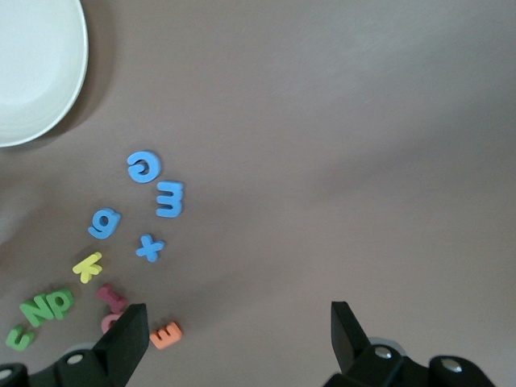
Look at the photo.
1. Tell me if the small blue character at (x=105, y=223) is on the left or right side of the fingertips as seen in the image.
Left.
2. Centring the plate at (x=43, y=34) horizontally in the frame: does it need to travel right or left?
Right.
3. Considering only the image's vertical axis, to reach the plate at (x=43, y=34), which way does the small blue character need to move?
Up.
